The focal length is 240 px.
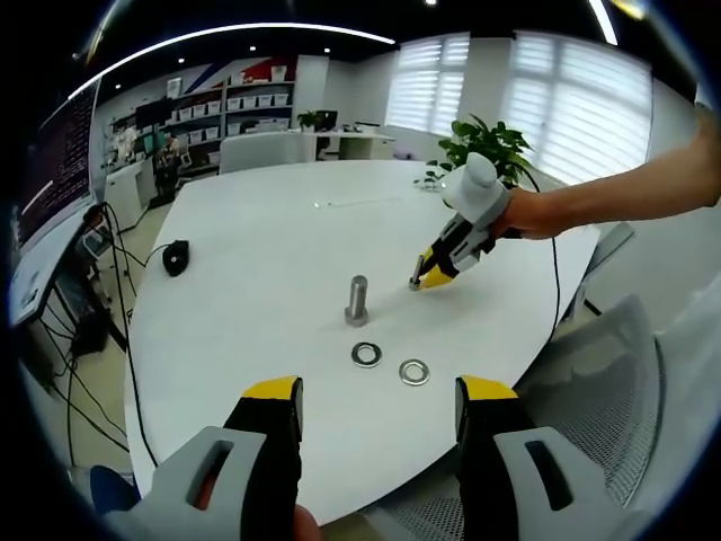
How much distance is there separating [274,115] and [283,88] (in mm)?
563

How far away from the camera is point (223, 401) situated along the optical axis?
19.2 centimetres

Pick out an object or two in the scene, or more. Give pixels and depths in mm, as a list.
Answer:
- large bolt [357, 301]: 287 mm

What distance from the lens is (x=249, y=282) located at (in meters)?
0.346

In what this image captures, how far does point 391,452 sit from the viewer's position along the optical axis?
0.183m

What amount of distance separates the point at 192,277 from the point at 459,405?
16.96 inches

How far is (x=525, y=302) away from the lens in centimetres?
38.7

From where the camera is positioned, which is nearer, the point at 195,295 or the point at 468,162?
the point at 468,162

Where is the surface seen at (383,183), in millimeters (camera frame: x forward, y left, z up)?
(864, -43, 356)

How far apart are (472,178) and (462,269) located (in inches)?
4.94

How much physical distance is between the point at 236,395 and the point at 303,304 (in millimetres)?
158

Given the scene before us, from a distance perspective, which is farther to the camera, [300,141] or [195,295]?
[300,141]

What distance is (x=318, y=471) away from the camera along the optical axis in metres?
0.158

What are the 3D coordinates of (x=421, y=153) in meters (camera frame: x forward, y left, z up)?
(3.122, -0.725, 1.791)

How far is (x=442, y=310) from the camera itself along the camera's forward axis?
13.78 inches

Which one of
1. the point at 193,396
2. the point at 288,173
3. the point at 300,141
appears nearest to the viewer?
the point at 193,396

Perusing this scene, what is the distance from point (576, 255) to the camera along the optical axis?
0.642 metres

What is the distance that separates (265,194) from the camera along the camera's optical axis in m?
0.663
